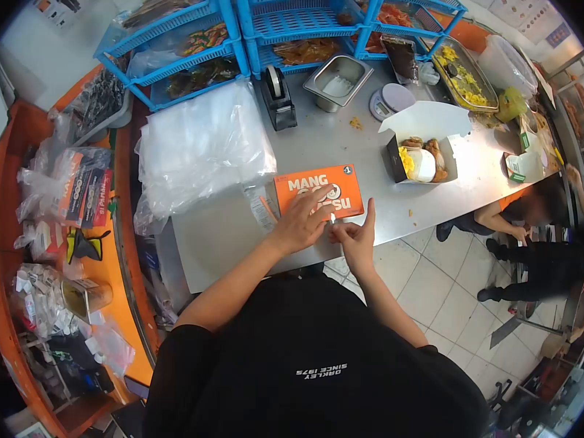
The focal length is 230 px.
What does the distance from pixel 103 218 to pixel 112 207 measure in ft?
0.152

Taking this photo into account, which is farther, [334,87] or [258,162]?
[334,87]

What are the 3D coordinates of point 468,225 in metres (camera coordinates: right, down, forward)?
(1.019, 0.023, 1.001)

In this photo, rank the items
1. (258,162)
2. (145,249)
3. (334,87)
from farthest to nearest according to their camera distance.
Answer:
(145,249)
(334,87)
(258,162)

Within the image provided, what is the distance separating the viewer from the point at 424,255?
4.426ft

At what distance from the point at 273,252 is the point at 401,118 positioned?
1.342 ft

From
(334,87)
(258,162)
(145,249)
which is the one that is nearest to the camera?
(258,162)

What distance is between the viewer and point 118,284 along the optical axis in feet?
1.673

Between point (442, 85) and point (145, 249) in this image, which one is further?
point (145, 249)

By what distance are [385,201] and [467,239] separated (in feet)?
4.572

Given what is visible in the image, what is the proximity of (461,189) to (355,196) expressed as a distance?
0.376m

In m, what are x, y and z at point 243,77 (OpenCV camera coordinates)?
(-0.121, -0.357, 0.472)

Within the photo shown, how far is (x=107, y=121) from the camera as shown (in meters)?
0.465

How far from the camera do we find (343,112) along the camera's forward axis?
562 mm

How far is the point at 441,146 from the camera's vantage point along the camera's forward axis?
20.39 inches

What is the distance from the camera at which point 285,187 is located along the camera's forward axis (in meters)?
0.466

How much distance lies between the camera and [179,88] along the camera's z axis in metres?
0.524

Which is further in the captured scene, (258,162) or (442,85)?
(442,85)

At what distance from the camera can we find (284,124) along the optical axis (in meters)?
0.526

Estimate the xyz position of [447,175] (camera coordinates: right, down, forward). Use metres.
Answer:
(0.406, -0.117, 0.477)

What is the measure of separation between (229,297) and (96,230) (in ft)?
1.876

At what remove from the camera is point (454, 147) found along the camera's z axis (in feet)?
1.785

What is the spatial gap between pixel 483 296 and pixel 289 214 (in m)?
2.009
